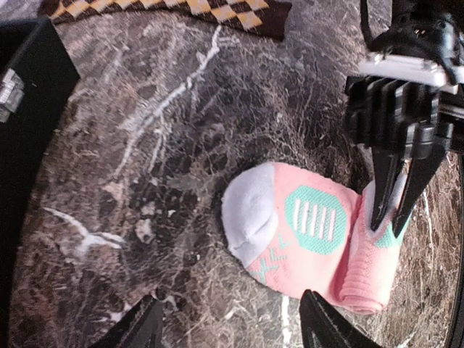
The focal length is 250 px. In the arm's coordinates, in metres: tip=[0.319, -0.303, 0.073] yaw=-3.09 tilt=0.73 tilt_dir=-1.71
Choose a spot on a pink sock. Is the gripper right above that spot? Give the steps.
Pink sock: at (291, 220)
Where the gripper would land: (215, 284)
Error right in the image ≈ 0.048 m
Error up in the image ≈ 0.041 m
Image right, in the arm's axes = (cos(yaw), sin(yaw)) = (cos(-3.09), sin(-3.09)) = (-0.999, -0.052)
Image up, in the arm's axes = (-sin(yaw), cos(yaw)) = (0.052, -0.999)
Move = error right × image right + error up × image up = 0.048 × (-0.999, -0.052) + 0.041 × (0.052, -0.999) = (-0.046, -0.043) m
Target = tip + move = (0.319, -0.303) + (-0.046, -0.043) = (0.273, -0.346) m
Length of the move = √((-0.046)² + (-0.043)²) = 0.063 m
Lined up (within 0.02 m)? 0.063 ≥ 0.02, so no
